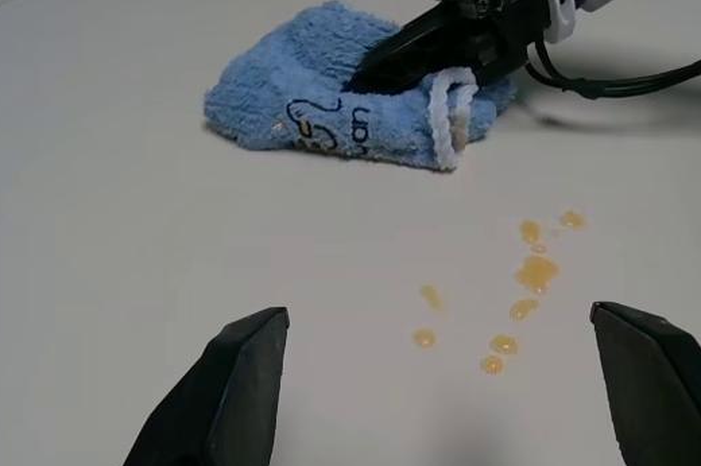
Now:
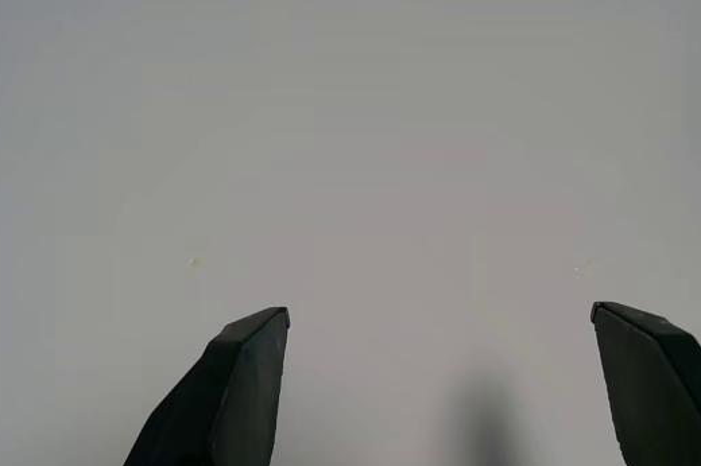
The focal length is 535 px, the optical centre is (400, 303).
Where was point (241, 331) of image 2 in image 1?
on the gripper
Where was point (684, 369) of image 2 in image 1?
on the gripper
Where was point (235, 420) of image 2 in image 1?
on the gripper
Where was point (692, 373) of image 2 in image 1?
on the gripper
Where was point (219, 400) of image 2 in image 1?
on the gripper
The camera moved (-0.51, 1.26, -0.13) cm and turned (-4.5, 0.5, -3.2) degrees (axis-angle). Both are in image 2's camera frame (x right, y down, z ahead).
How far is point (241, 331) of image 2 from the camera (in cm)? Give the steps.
In image 1: it moves with the camera, so can't triangulate
Estimated depth ≈ 10.1 cm
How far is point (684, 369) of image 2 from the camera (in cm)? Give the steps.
In image 1: it moves with the camera, so can't triangulate
Estimated depth ≈ 8.8 cm
